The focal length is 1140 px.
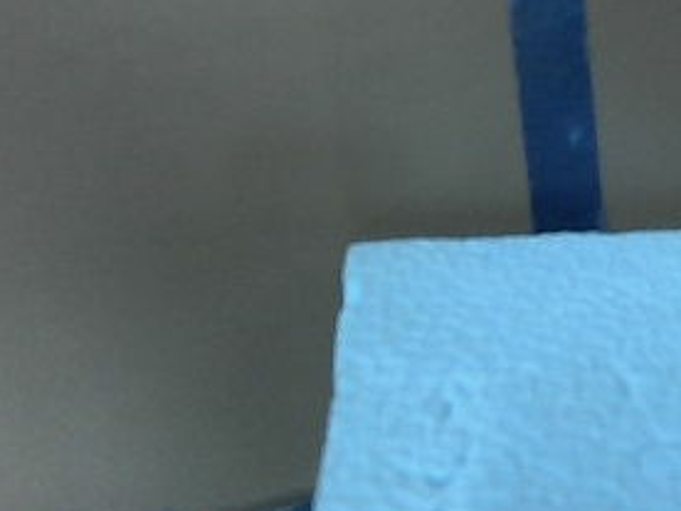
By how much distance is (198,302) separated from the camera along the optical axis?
0.192 meters

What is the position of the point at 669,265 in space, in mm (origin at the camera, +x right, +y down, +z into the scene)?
(41, 1, 138)

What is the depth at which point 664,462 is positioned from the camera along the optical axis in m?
0.107

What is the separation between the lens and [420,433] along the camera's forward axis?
0.115 metres

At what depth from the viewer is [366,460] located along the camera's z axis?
4.46 inches

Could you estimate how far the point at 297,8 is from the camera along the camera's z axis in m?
0.172

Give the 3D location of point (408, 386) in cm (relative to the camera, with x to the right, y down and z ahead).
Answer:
(0.7, 1.4, 12.2)

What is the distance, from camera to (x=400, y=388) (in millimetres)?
121

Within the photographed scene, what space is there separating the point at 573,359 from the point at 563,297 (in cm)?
1.2

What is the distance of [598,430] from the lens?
0.112 metres

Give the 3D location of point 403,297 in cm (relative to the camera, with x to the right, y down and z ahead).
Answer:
(0.8, 0.5, 13.7)

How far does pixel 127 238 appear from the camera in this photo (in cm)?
18.9

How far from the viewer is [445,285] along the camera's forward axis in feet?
0.457
